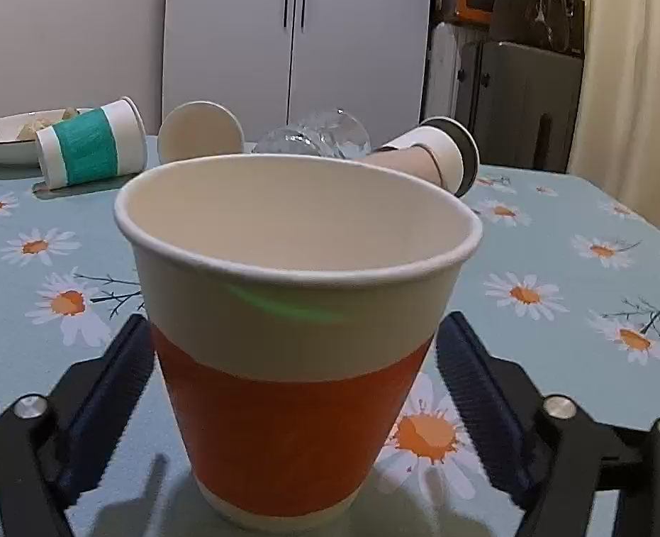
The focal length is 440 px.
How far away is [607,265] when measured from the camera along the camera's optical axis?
289 mm

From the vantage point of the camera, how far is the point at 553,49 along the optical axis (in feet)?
3.224

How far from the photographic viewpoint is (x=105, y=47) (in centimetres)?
104.6

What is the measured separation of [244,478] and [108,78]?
1.367 metres

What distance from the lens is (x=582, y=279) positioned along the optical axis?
266 millimetres

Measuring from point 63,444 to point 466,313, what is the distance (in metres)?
0.200

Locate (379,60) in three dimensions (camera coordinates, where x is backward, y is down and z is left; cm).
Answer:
(-144.4, -74.4, -19.2)

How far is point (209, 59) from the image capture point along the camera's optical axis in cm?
143.8

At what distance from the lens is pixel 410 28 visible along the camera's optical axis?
1386 mm

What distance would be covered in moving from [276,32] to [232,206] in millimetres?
1535

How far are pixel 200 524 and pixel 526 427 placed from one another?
0.091m

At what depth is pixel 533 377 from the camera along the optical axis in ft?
0.582

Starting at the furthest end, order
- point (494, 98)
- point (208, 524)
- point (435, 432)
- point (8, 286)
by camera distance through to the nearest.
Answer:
point (494, 98), point (8, 286), point (435, 432), point (208, 524)

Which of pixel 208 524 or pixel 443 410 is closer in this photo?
pixel 208 524

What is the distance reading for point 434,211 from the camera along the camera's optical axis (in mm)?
100

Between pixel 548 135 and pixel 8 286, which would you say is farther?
pixel 548 135

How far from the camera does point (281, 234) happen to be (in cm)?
12.0

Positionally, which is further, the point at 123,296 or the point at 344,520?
the point at 123,296

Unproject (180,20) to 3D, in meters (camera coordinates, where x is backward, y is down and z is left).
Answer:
(-1.362, -0.913, 0.551)

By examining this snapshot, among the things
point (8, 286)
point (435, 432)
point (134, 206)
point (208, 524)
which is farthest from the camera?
point (8, 286)

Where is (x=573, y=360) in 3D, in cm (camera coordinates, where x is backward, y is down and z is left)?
(-18.8, 4.8, -12.0)

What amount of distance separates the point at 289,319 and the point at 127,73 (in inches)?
58.76
